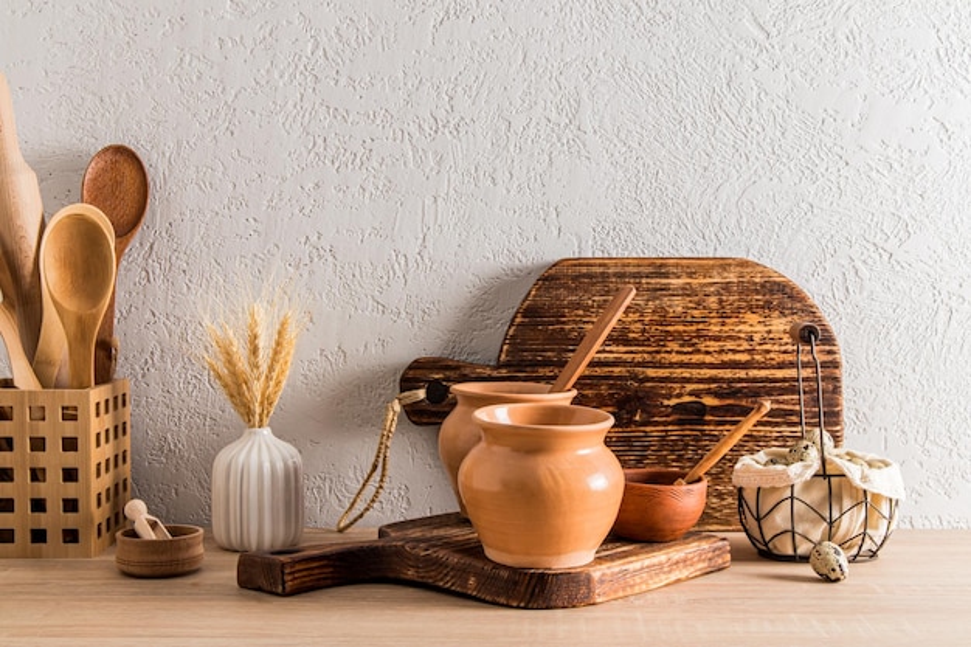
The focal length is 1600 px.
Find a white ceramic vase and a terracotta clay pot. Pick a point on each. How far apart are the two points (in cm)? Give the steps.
White ceramic vase: at (258, 494), depth ≈ 137.7 cm
Terracotta clay pot: at (542, 484), depth ≈ 120.2 cm
Difference in the image plane ≈ 23.9 cm
Depth difference = 137.7 - 120.2 = 17.5 cm
Distance = sqrt(difference in the image plane^2 + depth difference^2) = sqrt(23.9^2 + 17.5^2) = 29.6 cm
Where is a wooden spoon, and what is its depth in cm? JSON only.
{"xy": [124, 216], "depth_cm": 145.6}
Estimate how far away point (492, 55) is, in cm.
146.0
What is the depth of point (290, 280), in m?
1.473
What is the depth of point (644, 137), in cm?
146.3
